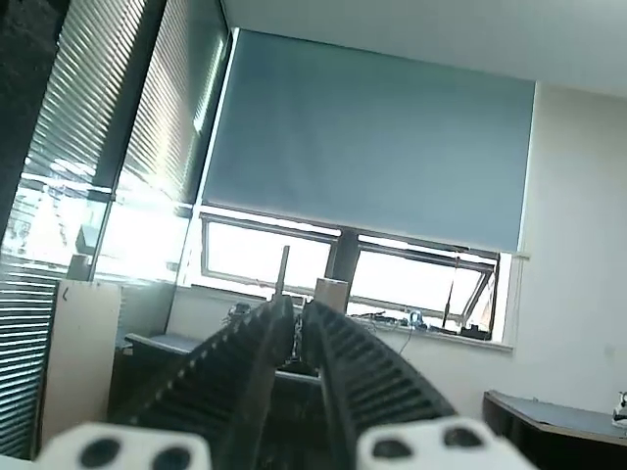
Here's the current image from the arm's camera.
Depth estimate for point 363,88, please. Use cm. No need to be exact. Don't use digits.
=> Two hundred eight centimetres.
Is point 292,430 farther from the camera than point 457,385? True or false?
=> False.
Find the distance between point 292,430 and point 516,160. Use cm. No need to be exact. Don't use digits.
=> One hundred sixty-seven centimetres.
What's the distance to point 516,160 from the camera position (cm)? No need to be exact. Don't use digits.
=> Two hundred ten centimetres.
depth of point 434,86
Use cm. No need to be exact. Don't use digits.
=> Two hundred seven centimetres.
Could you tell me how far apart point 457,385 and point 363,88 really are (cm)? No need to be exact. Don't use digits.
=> One hundred forty-eight centimetres.
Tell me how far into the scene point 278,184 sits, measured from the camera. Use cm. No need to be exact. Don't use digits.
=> Two hundred eleven centimetres.
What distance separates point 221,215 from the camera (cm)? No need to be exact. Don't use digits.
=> Two hundred twenty centimetres.
